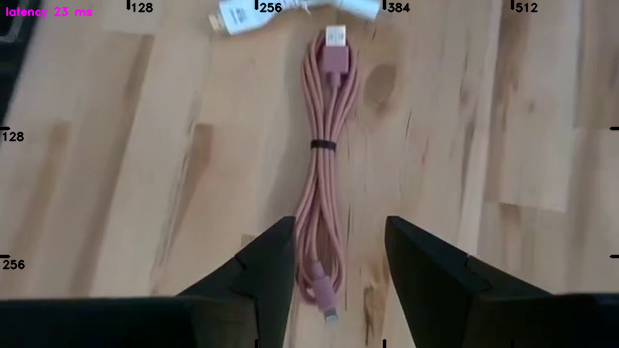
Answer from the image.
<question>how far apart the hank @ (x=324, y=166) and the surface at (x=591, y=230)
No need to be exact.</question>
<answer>6 inches.</answer>
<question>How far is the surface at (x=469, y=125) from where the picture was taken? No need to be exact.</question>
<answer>7 inches.</answer>
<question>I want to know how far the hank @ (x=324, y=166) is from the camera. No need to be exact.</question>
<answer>7 inches.</answer>
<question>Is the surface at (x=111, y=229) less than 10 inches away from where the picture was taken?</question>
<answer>Yes.</answer>
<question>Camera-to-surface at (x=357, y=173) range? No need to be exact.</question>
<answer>7 inches.</answer>
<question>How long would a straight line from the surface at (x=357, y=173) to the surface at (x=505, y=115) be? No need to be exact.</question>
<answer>4 inches.</answer>
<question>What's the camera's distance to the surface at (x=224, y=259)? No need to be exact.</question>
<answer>7 inches.</answer>
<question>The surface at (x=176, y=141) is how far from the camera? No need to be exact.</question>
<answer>8 inches.</answer>
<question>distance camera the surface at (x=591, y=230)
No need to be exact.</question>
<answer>6 inches.</answer>
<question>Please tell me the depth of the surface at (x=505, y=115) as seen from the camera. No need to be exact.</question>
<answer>7 inches.</answer>
